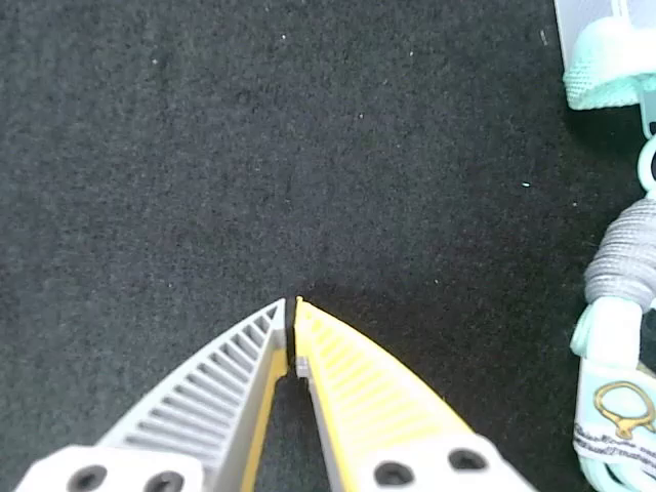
Prompt: What's the camera's distance to the point at column 425, row 38?
Response: 14.0 centimetres

Prompt: How far is the point at column 305, row 227 from me, looking through this camera?
Response: 13.1 centimetres

Prompt: Could you work out the distance between the point at column 429, row 93 and the point at column 193, row 300?
Response: 9.0 centimetres

